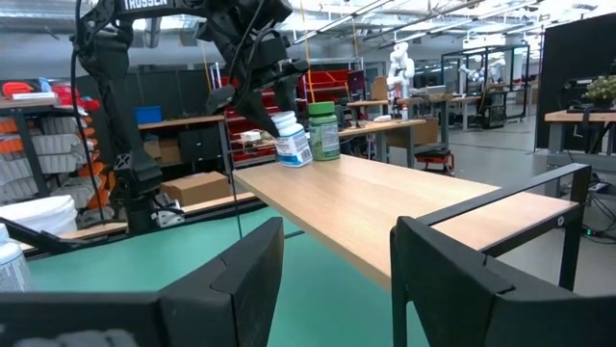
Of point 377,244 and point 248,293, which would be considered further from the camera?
point 377,244

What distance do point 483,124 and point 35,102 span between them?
5.817m

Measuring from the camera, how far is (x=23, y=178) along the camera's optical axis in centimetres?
208.6

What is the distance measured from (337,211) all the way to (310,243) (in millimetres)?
273

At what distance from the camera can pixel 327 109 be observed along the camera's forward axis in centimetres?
51.8

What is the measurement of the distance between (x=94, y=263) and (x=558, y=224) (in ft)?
2.171

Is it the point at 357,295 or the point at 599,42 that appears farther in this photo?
the point at 599,42

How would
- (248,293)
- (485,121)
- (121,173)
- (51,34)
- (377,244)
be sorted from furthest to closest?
(485,121), (51,34), (121,173), (377,244), (248,293)

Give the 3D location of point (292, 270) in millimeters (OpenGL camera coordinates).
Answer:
(-26, -147, -478)

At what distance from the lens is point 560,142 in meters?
2.140

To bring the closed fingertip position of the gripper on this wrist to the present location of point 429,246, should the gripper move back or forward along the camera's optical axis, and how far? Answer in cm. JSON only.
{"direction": "back", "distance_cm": 2.8}

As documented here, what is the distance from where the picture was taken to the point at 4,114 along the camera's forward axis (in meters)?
1.968

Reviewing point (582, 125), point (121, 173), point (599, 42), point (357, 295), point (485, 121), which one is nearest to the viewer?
point (357, 295)

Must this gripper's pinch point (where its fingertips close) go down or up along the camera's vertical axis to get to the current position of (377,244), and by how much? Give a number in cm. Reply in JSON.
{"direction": "down", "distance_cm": 3.2}

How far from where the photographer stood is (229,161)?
3.704 m

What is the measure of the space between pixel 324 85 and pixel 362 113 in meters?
0.885

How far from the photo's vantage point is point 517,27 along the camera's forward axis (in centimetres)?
484.0

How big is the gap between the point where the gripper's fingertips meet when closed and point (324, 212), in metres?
0.192

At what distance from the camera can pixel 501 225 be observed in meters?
0.228

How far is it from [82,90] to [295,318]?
12.446 ft

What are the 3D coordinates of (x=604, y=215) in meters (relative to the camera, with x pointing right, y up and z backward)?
(2.185, -0.301, -2.268)

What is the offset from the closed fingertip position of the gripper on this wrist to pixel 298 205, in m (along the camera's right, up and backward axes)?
(-0.021, -0.014, -0.217)

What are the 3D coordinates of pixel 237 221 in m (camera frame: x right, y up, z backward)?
(-0.158, -0.103, -0.684)

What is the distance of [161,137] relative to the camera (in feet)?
11.702

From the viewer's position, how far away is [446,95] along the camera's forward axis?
3453 mm

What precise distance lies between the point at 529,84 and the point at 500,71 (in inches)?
20.78

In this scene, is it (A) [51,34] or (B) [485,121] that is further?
(B) [485,121]
